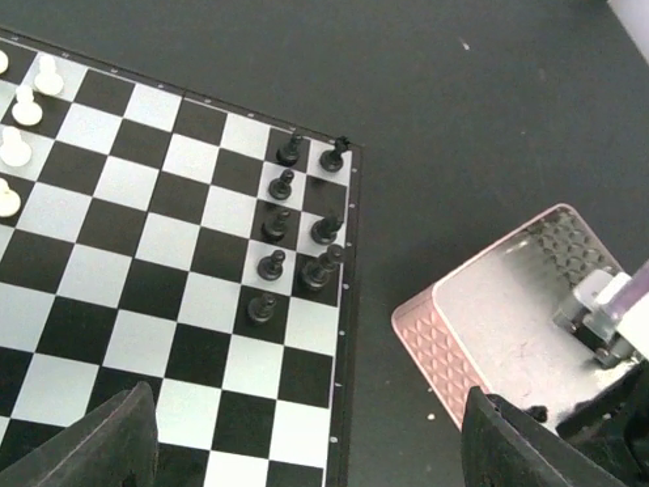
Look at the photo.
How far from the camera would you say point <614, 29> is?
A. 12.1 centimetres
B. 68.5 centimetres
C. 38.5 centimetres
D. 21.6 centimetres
B

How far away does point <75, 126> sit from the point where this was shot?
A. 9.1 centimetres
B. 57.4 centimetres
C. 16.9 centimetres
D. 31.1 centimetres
D

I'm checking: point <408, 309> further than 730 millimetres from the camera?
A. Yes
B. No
B

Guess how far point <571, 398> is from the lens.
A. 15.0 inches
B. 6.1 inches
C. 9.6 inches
A

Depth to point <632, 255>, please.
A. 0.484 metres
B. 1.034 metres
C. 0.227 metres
A

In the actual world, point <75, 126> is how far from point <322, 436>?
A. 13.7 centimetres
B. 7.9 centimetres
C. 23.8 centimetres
C

